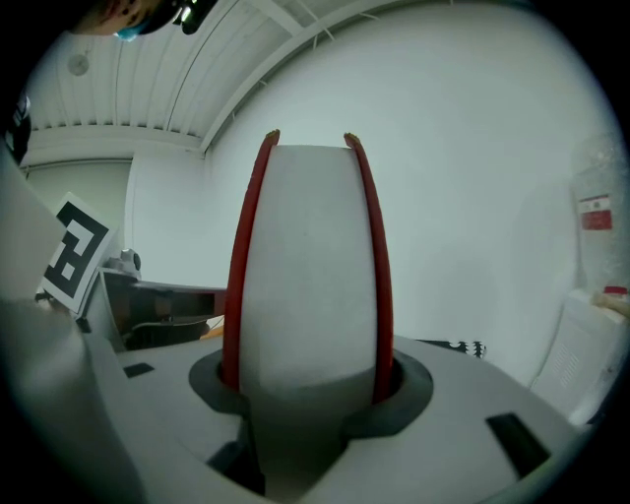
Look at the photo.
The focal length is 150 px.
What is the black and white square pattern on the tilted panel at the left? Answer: A printed fiducial marker
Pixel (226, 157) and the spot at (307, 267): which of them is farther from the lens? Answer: That's pixel (226, 157).
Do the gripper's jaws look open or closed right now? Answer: The gripper's jaws look open, set apart on either side of a pale object.
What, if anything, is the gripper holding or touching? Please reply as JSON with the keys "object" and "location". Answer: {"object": "what looks like a thick book with red covers and pale pages", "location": "between the gripper's jaws"}
